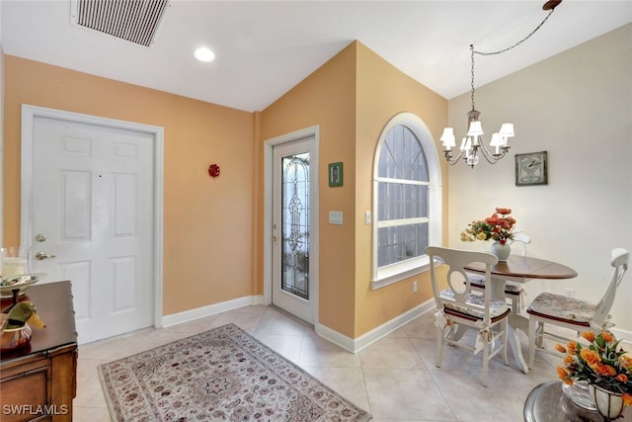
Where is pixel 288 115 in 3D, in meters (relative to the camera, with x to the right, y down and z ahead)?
(-0.30, -1.07, 3.02)

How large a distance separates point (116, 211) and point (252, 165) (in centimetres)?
151

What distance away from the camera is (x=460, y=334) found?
2.46 meters

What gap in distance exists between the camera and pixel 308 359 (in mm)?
2268

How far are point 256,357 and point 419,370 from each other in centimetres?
133

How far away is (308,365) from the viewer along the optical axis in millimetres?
2184

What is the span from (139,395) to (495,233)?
306 centimetres

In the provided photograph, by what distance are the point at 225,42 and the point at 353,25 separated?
1.03 m

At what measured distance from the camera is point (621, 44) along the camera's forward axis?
257 cm

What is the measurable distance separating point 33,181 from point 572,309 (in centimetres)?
440

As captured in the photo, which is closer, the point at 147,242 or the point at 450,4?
the point at 450,4

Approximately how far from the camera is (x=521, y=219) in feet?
10.4

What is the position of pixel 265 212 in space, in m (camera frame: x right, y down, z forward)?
(-0.64, 0.02, 3.39)

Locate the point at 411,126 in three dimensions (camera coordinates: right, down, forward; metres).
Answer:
(1.12, -0.99, 3.16)

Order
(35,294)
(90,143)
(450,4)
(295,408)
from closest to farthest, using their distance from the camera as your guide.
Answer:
(35,294)
(295,408)
(450,4)
(90,143)

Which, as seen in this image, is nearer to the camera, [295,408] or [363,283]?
[295,408]

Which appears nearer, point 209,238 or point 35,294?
point 35,294

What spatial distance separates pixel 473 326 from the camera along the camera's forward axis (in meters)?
2.04

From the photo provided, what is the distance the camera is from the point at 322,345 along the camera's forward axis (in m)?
2.49

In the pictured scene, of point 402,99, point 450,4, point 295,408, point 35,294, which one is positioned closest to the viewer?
point 35,294

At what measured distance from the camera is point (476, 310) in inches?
80.3

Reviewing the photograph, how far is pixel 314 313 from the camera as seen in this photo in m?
2.84

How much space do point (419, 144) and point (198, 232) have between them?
2.90m
